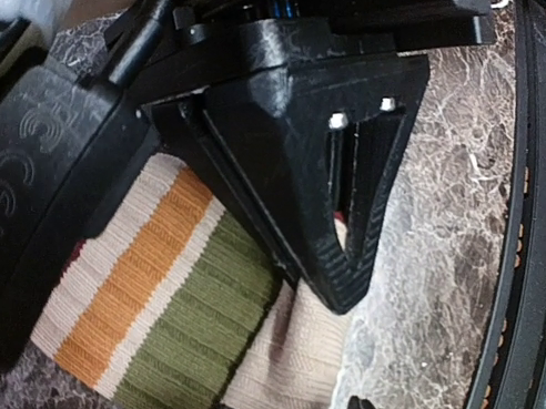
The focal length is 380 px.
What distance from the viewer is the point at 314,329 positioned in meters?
0.11

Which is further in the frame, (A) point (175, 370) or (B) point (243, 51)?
(A) point (175, 370)

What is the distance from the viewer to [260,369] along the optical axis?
0.11m

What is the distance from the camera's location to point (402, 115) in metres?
0.10

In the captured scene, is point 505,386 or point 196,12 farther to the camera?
point 505,386

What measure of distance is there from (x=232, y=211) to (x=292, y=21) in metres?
0.06

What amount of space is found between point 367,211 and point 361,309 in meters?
0.05

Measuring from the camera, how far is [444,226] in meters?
0.16

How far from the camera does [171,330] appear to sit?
0.12 metres

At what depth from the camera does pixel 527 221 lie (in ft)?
0.56

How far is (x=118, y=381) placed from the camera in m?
0.11

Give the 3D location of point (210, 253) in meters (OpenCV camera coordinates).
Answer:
(-0.021, 0.016, 0.127)

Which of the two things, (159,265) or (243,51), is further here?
(159,265)

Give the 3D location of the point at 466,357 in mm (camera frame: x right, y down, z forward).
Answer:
(83, 66, 140)

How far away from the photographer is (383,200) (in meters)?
0.11

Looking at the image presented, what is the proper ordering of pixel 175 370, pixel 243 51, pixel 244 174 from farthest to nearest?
pixel 175 370 → pixel 244 174 → pixel 243 51

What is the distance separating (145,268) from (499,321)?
0.502ft

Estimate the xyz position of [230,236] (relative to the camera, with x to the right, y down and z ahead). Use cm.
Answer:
(-1.5, 1.1, 13.0)

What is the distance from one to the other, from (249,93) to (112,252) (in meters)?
0.08

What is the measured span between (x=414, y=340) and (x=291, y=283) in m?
0.06

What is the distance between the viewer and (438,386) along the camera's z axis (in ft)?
0.44

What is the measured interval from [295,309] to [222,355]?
0.03 metres

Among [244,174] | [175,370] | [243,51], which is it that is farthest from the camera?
[175,370]
